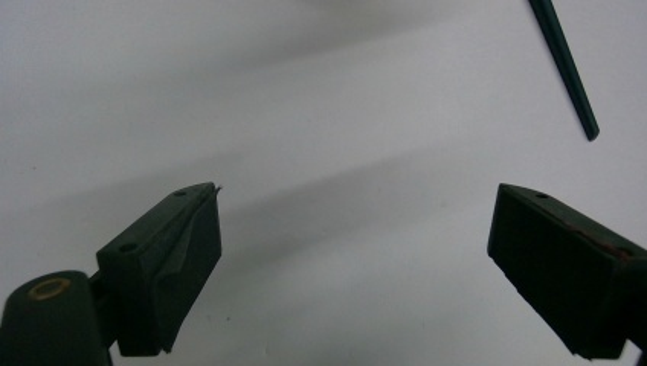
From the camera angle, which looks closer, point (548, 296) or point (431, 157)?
point (548, 296)

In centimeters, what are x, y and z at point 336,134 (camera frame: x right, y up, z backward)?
(0.5, 2.2, -14.8)

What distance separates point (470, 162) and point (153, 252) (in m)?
0.144

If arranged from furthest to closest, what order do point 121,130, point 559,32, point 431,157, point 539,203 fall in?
point 559,32 > point 431,157 > point 121,130 > point 539,203

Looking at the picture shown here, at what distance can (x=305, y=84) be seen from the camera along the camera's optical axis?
14.8 centimetres

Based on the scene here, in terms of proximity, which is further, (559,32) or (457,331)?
(559,32)

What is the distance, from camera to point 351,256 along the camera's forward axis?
0.141 m

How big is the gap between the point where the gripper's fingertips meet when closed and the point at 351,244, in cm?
3.4

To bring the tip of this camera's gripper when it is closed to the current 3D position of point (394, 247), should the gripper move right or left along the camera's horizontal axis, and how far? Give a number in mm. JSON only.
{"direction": "right", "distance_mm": 21}

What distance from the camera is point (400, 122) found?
155 mm

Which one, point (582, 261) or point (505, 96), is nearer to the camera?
point (582, 261)

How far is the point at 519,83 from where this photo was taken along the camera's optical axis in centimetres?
17.3

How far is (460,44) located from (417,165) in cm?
6.9

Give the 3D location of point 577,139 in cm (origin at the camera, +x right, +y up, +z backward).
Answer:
(13.6, 2.4, -17.6)

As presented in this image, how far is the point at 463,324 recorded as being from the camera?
0.487 ft

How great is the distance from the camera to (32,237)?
118 millimetres

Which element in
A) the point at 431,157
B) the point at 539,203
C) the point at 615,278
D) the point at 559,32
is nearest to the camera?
the point at 615,278

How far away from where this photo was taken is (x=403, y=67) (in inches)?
6.29

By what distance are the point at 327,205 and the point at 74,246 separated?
0.096m

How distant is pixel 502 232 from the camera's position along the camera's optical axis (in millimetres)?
93

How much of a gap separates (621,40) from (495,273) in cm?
16.0

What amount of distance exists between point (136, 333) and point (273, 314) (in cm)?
7.3

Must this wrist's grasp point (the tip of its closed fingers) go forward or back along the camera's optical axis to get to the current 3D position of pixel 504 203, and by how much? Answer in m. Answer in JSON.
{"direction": "back", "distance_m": 0.021}

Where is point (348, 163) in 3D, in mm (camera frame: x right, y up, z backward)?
(11, 9, -147)

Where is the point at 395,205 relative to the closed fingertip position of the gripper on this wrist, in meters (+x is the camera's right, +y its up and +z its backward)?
(0.023, -0.002, -0.035)

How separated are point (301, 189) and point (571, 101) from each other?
0.156 metres

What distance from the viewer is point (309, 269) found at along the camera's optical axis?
0.137 meters
